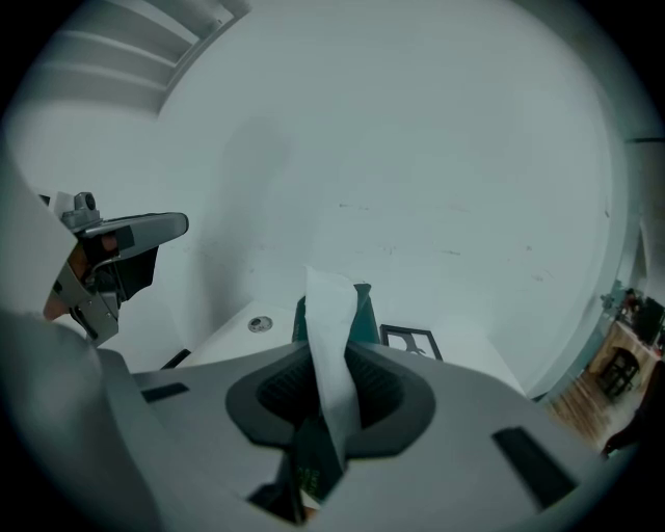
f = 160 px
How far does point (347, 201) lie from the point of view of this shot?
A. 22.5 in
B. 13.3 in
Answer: B
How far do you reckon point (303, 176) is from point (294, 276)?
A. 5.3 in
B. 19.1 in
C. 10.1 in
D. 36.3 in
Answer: C
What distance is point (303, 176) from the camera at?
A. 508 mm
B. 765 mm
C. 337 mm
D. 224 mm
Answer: C
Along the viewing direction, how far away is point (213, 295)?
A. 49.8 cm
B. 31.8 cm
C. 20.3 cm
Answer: A
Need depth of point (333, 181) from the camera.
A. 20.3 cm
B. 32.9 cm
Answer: B
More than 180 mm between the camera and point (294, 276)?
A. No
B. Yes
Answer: B
